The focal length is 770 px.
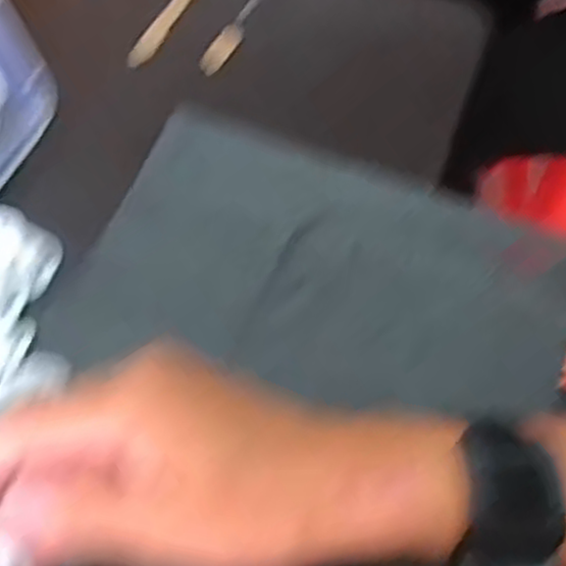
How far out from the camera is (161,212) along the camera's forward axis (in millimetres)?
435

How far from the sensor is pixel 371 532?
0.810 feet

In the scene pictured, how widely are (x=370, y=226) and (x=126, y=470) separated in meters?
0.211

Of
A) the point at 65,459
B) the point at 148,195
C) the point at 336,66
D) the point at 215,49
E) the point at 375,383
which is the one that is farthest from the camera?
the point at 336,66

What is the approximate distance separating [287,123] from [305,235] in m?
0.219

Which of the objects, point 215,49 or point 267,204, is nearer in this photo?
point 267,204

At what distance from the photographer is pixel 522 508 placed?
0.851 ft

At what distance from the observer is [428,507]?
0.824 ft

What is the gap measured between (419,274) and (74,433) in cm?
21.1

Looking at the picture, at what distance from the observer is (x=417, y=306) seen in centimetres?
39.7

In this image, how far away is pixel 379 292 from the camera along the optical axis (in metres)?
0.402

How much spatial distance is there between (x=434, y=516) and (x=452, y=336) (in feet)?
0.502

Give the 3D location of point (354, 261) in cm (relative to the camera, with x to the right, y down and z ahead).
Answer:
(3.8, -1.1, 40.8)

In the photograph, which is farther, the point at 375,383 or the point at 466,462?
the point at 375,383

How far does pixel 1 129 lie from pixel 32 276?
94 mm

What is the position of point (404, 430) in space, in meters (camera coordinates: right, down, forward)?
(0.041, 0.050, 0.262)

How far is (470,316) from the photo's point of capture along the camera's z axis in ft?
1.286

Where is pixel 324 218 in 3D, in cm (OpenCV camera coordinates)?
(2.3, -3.5, 41.6)

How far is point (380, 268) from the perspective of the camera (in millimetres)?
404

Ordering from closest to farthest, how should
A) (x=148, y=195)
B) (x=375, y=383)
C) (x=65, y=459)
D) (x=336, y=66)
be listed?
(x=65, y=459) → (x=375, y=383) → (x=148, y=195) → (x=336, y=66)

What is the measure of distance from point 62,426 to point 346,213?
0.212 metres

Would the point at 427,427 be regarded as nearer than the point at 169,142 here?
Yes

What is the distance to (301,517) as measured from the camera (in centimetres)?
24.5
